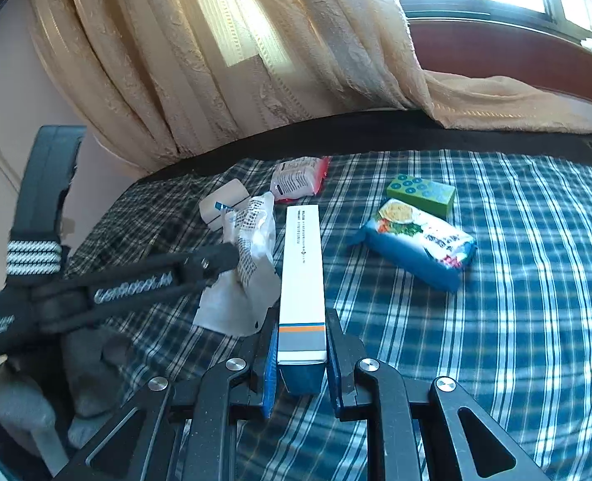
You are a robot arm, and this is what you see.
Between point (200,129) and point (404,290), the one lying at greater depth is point (200,129).
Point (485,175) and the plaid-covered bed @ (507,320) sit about 0.162 m from each other.
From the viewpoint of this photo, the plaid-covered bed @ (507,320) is 0.114 m away.
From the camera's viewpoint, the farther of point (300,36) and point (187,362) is point (300,36).
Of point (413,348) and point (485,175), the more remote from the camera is point (485,175).
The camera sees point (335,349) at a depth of 0.087 m.
